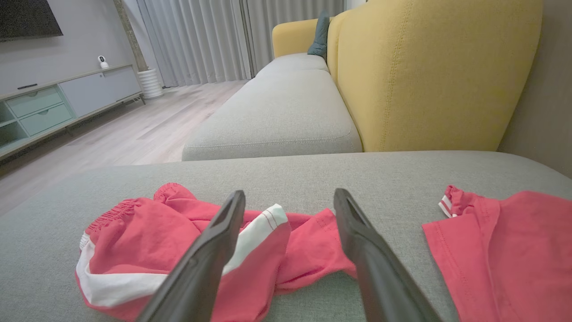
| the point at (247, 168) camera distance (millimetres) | 439 |
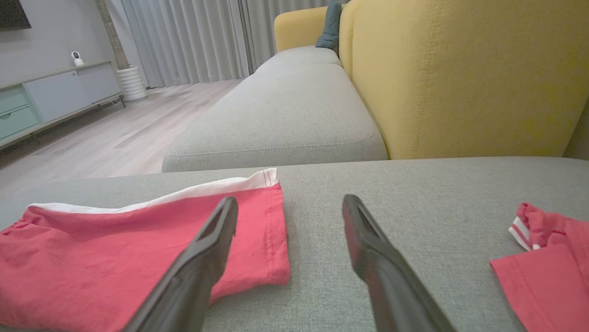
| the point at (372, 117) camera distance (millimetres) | 783 |
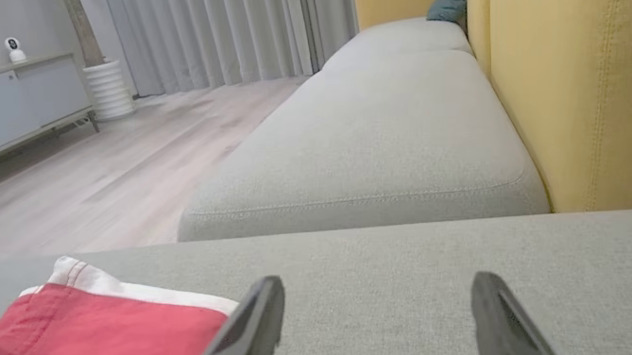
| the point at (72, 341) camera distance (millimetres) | 296 |
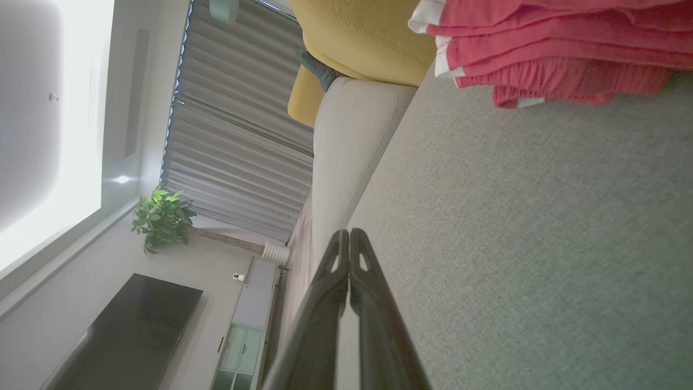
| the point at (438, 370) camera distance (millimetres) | 184 |
